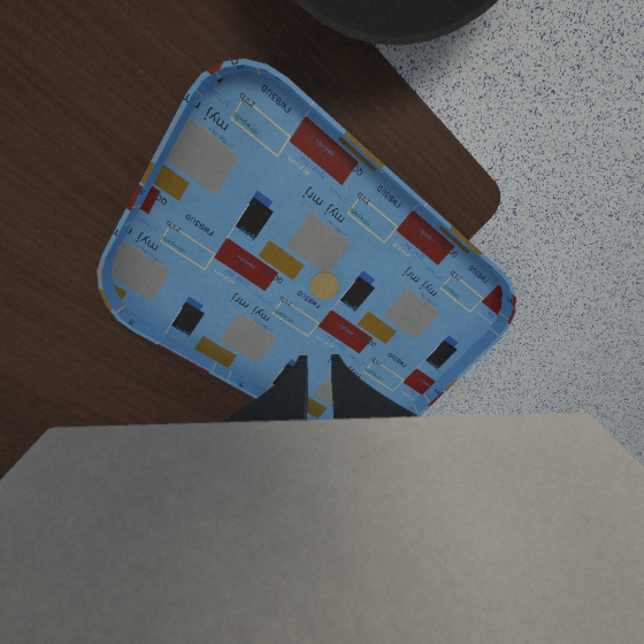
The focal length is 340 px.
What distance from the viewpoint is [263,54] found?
0.190 meters

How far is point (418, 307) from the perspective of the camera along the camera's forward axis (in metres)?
0.256

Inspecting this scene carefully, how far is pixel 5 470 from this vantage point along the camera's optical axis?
0.298 m

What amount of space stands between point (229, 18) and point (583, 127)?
0.218 metres

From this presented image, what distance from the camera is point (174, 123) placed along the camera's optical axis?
186mm

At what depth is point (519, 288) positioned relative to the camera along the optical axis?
25.8 centimetres

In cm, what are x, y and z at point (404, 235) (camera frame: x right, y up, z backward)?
(5.6, 5.9, -23.3)

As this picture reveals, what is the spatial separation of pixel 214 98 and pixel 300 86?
1.94 inches

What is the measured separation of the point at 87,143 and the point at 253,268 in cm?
11.8

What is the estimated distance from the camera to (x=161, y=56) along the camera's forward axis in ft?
0.615

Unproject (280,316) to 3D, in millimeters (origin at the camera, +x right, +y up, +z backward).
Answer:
(-31, 4, -252)

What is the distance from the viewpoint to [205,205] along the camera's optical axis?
21.7 centimetres

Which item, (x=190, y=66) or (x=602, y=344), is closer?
(x=190, y=66)

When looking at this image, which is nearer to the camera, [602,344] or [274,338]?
[274,338]

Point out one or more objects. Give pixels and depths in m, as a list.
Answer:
- tray (281, 224): 0.225 m
- coin (324, 285): 0.242 m

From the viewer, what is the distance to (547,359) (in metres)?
0.286

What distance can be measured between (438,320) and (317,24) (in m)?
0.198

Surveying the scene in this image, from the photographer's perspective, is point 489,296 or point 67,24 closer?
point 67,24
